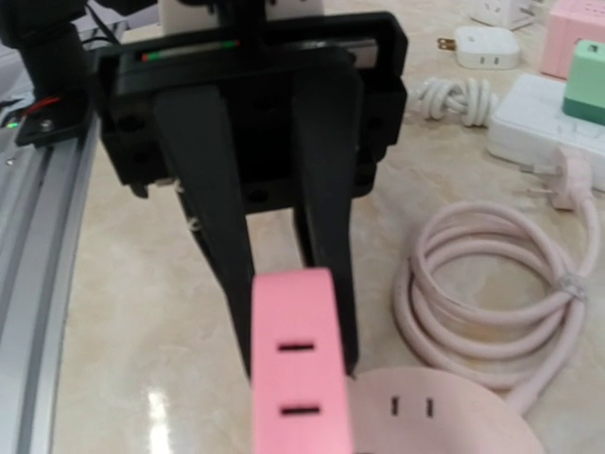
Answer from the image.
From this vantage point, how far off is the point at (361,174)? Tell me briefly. Measured from the camera, the point at (361,174) is 177 mm away.
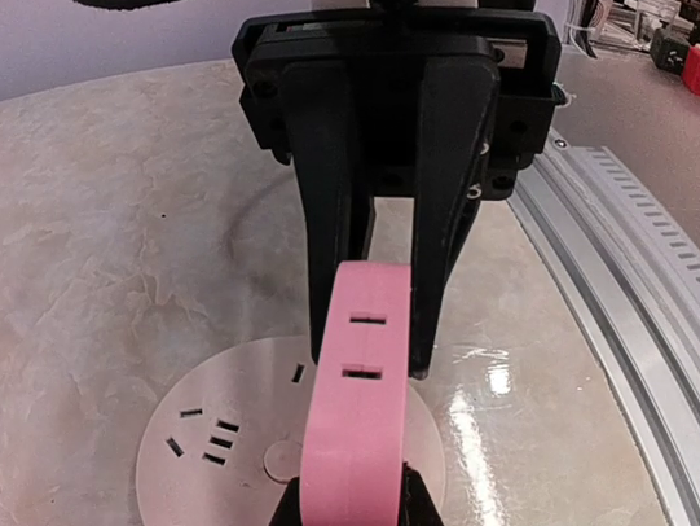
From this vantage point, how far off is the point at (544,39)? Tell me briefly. Measured from the camera, the point at (544,39) is 116 mm away.
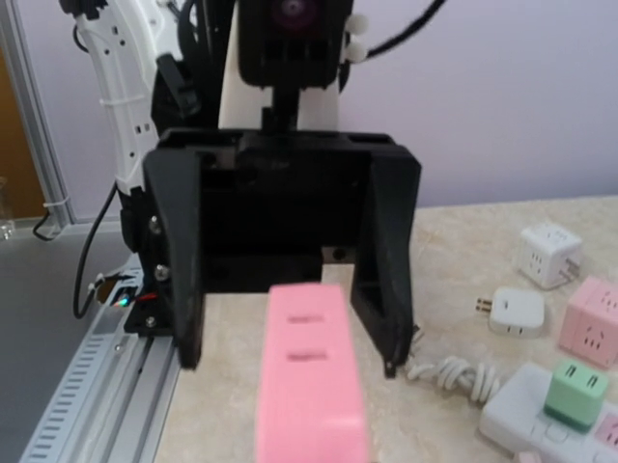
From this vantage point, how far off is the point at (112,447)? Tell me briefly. Measured from the camera, the point at (112,447) is 402 mm away.
